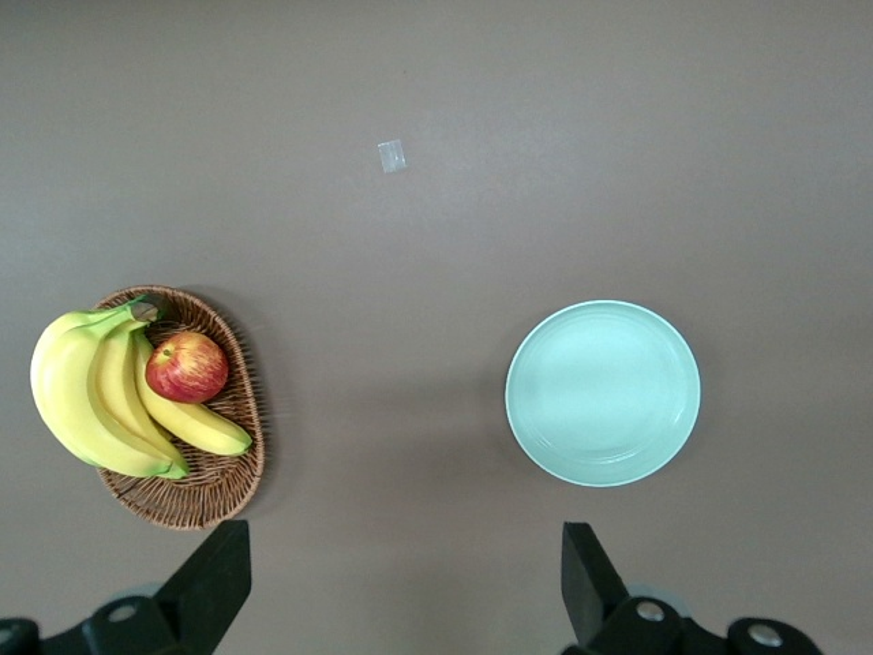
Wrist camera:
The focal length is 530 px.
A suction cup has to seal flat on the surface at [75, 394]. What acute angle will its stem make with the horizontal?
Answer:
approximately 56°
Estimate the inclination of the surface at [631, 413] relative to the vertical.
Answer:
approximately 87°
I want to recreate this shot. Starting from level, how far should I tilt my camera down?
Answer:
approximately 80°
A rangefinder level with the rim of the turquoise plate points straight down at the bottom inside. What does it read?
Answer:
approximately 2.0 cm
